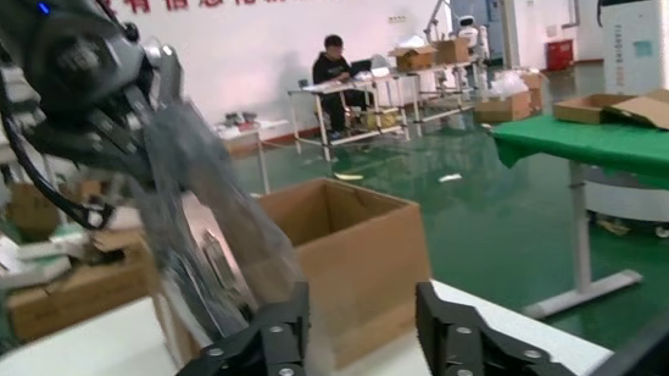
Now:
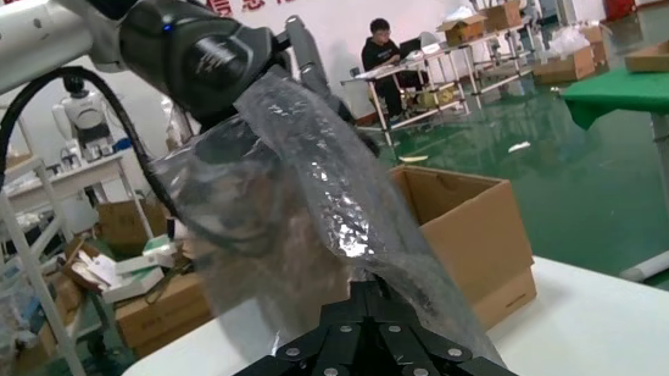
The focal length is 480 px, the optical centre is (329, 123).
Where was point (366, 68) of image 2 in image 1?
[314, 82]
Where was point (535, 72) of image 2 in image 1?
[476, 109]
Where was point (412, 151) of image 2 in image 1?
[348, 170]
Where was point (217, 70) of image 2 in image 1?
moved
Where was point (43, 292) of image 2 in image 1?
out of view
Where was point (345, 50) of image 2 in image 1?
[297, 61]
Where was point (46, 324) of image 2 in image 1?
out of view
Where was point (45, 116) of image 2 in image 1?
out of view
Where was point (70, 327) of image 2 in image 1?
out of view
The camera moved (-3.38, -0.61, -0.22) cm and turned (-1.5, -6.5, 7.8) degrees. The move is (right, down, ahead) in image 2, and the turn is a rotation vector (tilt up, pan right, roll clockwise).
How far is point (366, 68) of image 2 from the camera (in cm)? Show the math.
Match in image 1: (314, 82)
Lens distortion: small
Corrected for the turn = (314, 82) rotated by (1.5, 6.5, -7.8) degrees = (362, 68)
Shift in x = 362 - 366 = -4 px, too small to triangulate
Depth by eye ≈ 503.2 cm
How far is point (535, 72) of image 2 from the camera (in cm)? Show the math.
Match in image 1: (476, 109)
Lens distortion: small
Corrected for the turn = (476, 109) rotated by (1.5, 6.5, -7.8) degrees = (534, 71)
Shift in x = 534 - 535 = -1 px, too small to triangulate
Depth by eye ≈ 496.1 cm
